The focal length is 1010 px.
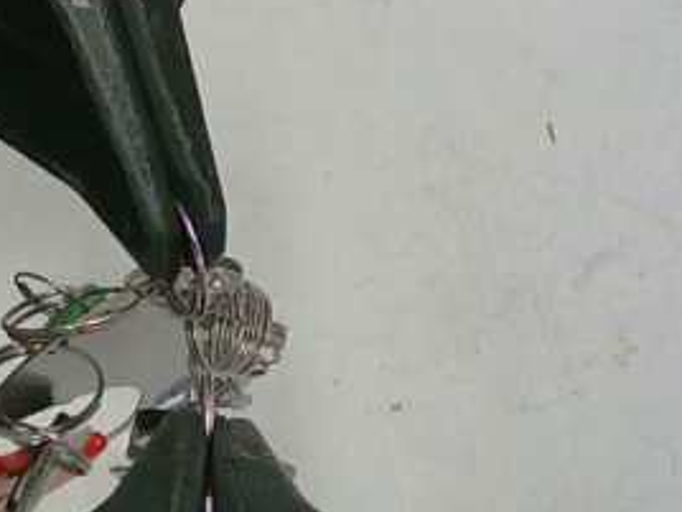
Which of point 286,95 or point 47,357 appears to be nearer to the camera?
point 47,357

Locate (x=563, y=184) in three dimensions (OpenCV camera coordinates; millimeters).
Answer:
(118, -37, 556)

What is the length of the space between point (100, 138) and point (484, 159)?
0.40 m

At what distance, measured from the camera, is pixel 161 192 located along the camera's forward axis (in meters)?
0.16

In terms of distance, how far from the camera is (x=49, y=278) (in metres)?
0.46

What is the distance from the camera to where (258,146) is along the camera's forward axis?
20.23 inches

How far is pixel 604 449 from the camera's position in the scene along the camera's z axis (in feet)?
1.64

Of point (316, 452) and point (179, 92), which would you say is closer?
point (179, 92)

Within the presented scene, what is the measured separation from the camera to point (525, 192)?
0.55m

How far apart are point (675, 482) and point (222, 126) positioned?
11.24 inches

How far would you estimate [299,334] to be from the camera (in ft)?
1.57

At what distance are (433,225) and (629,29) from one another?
0.19m

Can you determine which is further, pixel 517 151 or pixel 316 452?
pixel 517 151

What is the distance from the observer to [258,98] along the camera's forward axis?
0.53 meters

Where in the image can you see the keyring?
[227,337]

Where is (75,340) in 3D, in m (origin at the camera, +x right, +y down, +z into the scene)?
(-0.046, 0.015, 0.169)

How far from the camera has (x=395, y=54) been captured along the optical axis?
0.56 meters
